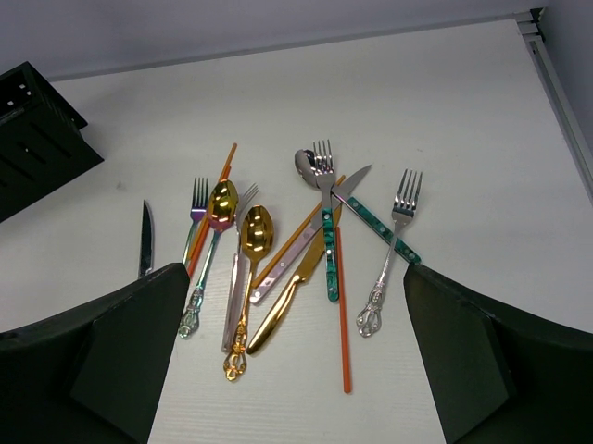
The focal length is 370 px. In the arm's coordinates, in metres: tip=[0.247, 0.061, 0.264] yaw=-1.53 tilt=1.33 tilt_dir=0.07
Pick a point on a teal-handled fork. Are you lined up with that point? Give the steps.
Teal-handled fork: pixel (330, 251)
Where the gripper would land if lowered straight down: (337, 354)
Error right in the picture ≈ -0.002 m
Error up in the picture ≈ 0.113 m
Picture right, in the arm's axes = (cos(yaw), sin(yaw)) = (cos(-1.53), sin(-1.53)) = (0.041, -0.999)
Picture up, in the arm's axes = (-sin(yaw), cos(yaw)) = (0.999, 0.041)
Move = error right × picture right + error up × picture up = -0.002 × (0.041, -0.999) + 0.113 × (0.999, 0.041) = (0.113, 0.007) m
New position = tip + move = (0.247, 0.061) + (0.113, 0.007) = (0.360, 0.068) m
Distance to move = √(0.113² + 0.007²) = 0.113 m
Lined up (within 0.02 m)? 0.113 ≥ 0.02, so no
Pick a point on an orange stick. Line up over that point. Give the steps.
Orange stick: pixel (343, 315)
Where the gripper would land if lowered straight down: (337, 354)
Error right in the picture ≈ 0.008 m
Error up in the picture ≈ 0.040 m
Picture right, in the arm's axes = (cos(yaw), sin(yaw)) = (cos(-1.53), sin(-1.53)) = (0.041, -0.999)
Picture up, in the arm's axes = (-sin(yaw), cos(yaw)) = (0.999, 0.041)
Move = error right × picture right + error up × picture up = 0.008 × (0.041, -0.999) + 0.040 × (0.999, 0.041) = (0.040, -0.006) m
New position = tip + move = (0.247, 0.061) + (0.040, -0.006) = (0.287, 0.055) m
Distance to move = √(0.040² + (-0.006)²) = 0.040 m
Lined up before the move (within 0.02 m)? 0.040 ≥ 0.02, so no
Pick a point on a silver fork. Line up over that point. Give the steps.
Silver fork: pixel (400, 219)
Where the gripper would land if lowered straight down: (337, 354)
Error right in the picture ≈ 0.082 m
Error up in the picture ≈ 0.149 m
Picture right, in the arm's axes = (cos(yaw), sin(yaw)) = (cos(-1.53), sin(-1.53)) = (0.041, -0.999)
Picture up, in the arm's axes = (-sin(yaw), cos(yaw)) = (0.999, 0.041)
Move = error right × picture right + error up × picture up = 0.082 × (0.041, -0.999) + 0.149 × (0.999, 0.041) = (0.152, -0.076) m
New position = tip + move = (0.247, 0.061) + (0.152, -0.076) = (0.399, -0.015) m
Distance to move = √(0.152² + (-0.076)²) = 0.170 m
Lined up before the move (within 0.02 m)? 0.170 ≥ 0.02, so no
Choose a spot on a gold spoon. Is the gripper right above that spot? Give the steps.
Gold spoon: pixel (257, 227)
Where the gripper would land if lowered straight down: (337, 354)
Error right in the picture ≈ -0.087 m
Error up in the picture ≈ 0.145 m
Picture right, in the arm's axes = (cos(yaw), sin(yaw)) = (cos(-1.53), sin(-1.53)) = (0.041, -0.999)
Picture up, in the arm's axes = (-sin(yaw), cos(yaw)) = (0.999, 0.041)
Move = error right × picture right + error up × picture up = -0.087 × (0.041, -0.999) + 0.145 × (0.999, 0.041) = (0.141, 0.093) m
New position = tip + move = (0.247, 0.061) + (0.141, 0.093) = (0.388, 0.154) m
Distance to move = √(0.141² + 0.093²) = 0.169 m
Lined up (within 0.02 m)? 0.169 ≥ 0.02, so no
